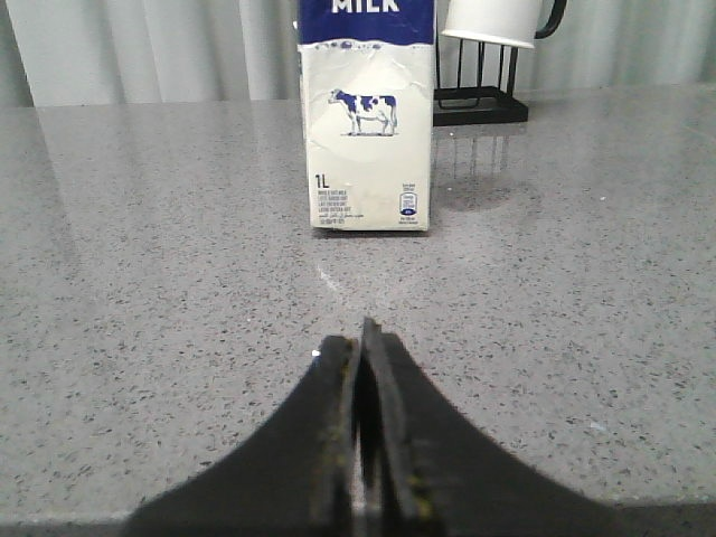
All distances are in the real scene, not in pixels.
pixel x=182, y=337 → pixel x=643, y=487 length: 19.4 cm
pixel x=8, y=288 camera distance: 30.5 cm
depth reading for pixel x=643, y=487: 17.6 cm
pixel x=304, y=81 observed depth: 31.0 cm
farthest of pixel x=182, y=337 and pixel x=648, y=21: pixel x=648, y=21
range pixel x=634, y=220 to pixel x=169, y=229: 30.4 cm
